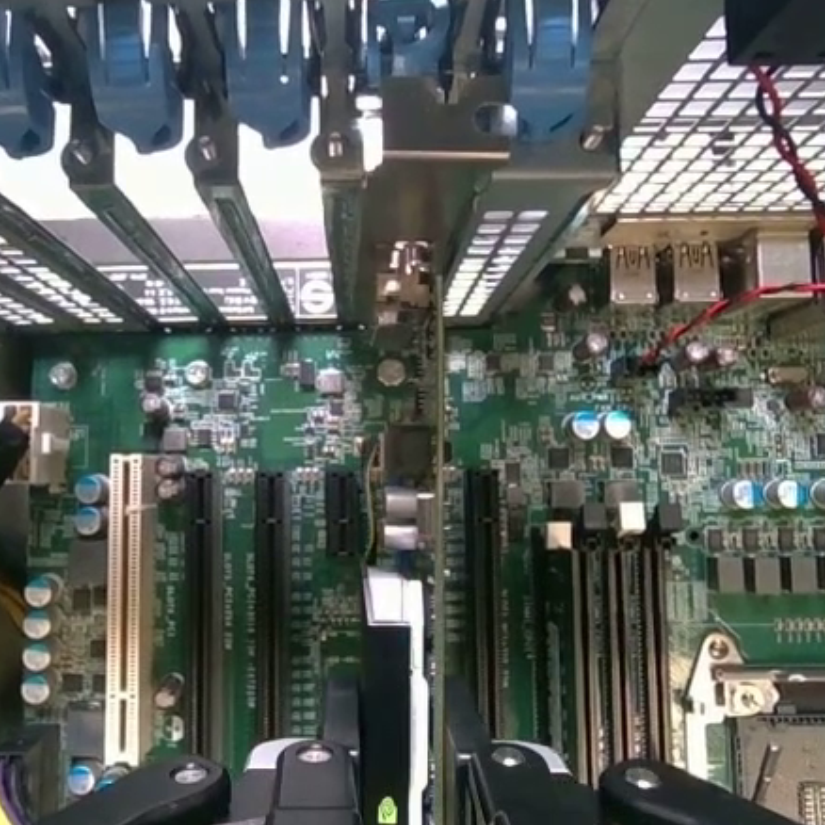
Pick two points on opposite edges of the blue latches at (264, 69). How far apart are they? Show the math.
True size ≈ 1.1 cm
Opposite edges: (227, 73), (306, 66)
Apparent size = √((306 − 227)² + (73 − 66)²) = 79 px
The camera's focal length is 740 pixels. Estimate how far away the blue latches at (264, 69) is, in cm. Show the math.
Depth = focal length × true size / apparent size = 740 × 1.1 / 79 = 10.3 cm
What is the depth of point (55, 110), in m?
0.117
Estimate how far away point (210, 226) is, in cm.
14.9
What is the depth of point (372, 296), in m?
0.189
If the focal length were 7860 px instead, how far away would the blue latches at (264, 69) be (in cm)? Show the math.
Depth = focal length × true size / apparent size = 7860 × 1.1 / 79 = 109.4 cm
